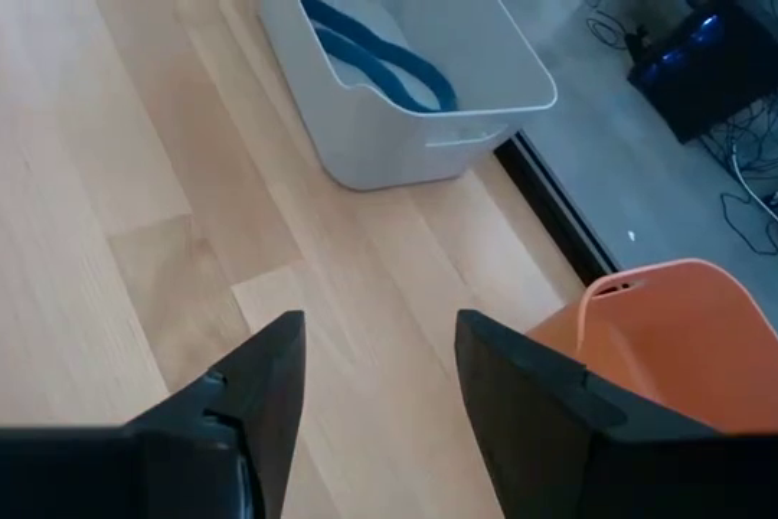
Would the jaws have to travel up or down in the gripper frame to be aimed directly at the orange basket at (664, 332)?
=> Down.
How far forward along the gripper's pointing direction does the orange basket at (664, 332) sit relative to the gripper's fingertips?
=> 171 millimeters.
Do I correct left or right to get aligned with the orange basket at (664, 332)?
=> Right.
